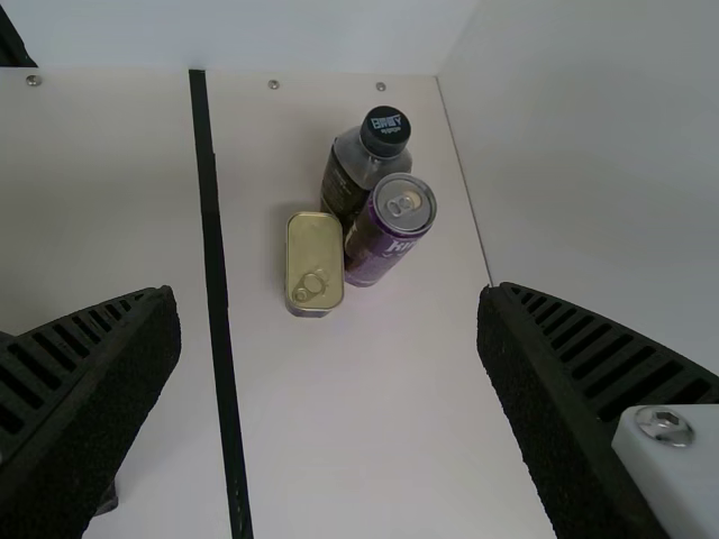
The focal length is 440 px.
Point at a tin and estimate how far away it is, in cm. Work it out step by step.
Location: (314, 254)
Edge pixels: (314, 212), (314, 311)
Size in pixels = 311 - 212 = 99 px
True size ≈ 10.0 cm
Depth = focal length * true size / size in pixels = 440 * 10.0 / 99 = 44.4 cm
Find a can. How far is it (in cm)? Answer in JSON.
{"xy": [389, 231], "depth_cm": 35.0}
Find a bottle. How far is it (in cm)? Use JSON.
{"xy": [366, 164], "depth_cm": 38.0}
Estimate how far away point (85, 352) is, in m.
0.083
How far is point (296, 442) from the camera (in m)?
0.420
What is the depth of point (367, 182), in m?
0.386
